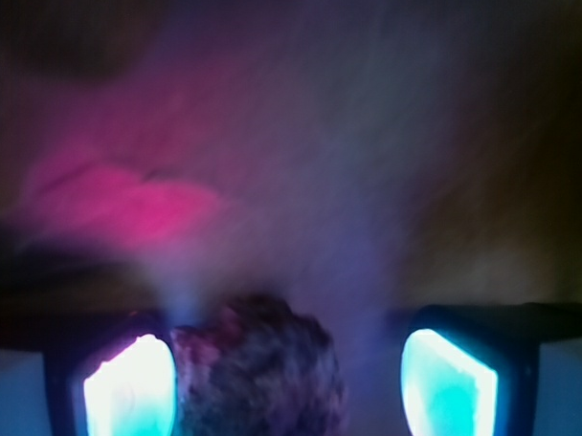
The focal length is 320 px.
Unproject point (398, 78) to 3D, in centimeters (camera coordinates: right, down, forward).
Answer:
(3.0, -3.8, 8.7)

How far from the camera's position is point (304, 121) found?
0.284ft

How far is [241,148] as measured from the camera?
0.086 metres

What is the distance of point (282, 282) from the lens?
8.6 centimetres

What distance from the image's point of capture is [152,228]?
8.5 centimetres

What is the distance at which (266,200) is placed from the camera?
86mm

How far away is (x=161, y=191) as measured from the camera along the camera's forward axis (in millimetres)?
85

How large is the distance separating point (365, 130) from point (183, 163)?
0.051 metres

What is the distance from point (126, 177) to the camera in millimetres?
85

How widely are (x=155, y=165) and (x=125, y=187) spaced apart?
0.034 ft

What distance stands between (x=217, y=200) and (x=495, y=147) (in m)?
0.079

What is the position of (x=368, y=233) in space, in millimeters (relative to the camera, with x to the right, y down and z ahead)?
(21, 4, 88)

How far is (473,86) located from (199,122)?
0.253 feet

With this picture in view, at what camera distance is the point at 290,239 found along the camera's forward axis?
0.283ft

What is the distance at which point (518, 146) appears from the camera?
0.087m

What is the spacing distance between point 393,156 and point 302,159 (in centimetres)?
2.5

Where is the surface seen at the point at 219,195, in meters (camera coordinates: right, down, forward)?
(-0.019, -0.006, 0.086)

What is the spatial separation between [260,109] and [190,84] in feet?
0.067
